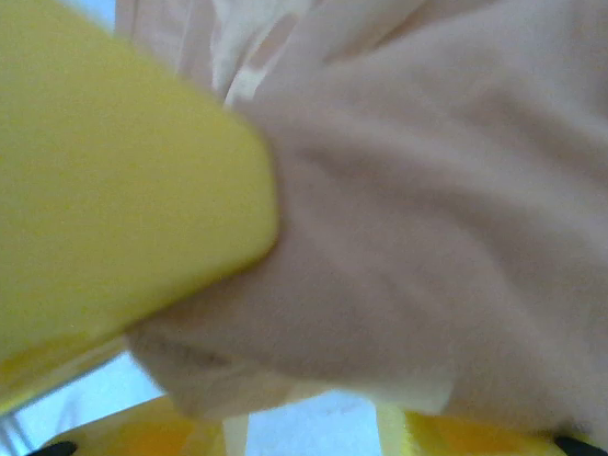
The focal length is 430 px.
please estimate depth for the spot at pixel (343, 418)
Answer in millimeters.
about 206 mm

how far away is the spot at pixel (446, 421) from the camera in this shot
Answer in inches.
about 2.8 in

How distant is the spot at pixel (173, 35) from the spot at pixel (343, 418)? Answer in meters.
about 0.269 m

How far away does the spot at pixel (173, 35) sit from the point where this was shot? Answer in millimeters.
about 301 mm

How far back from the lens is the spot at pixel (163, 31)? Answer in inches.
about 12.2 in

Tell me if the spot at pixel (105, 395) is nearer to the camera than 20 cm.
no

